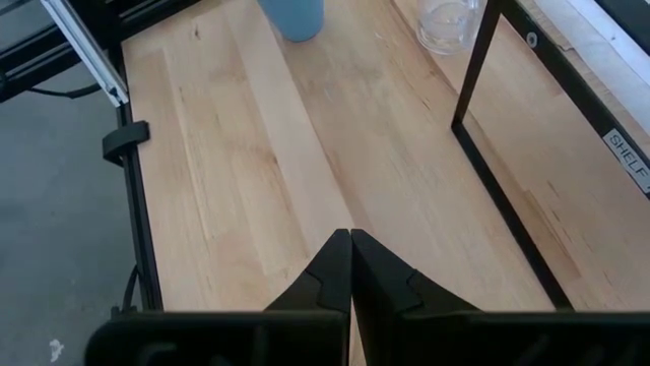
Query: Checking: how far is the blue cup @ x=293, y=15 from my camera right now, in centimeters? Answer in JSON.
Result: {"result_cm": 33.1}
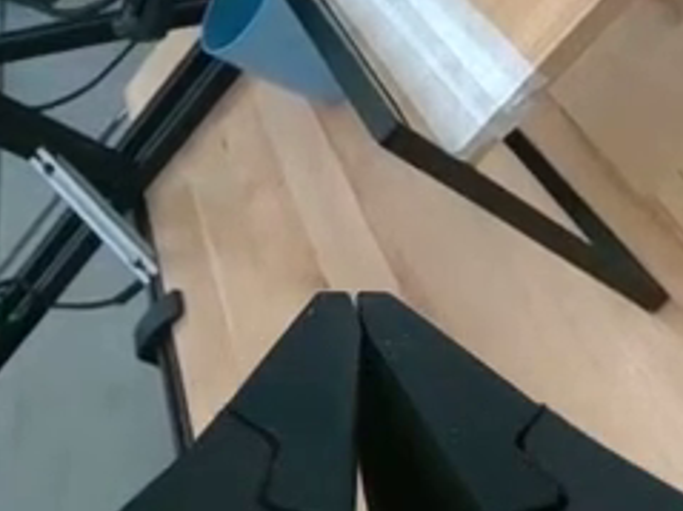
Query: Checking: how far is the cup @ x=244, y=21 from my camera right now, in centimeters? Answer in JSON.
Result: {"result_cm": 63.5}
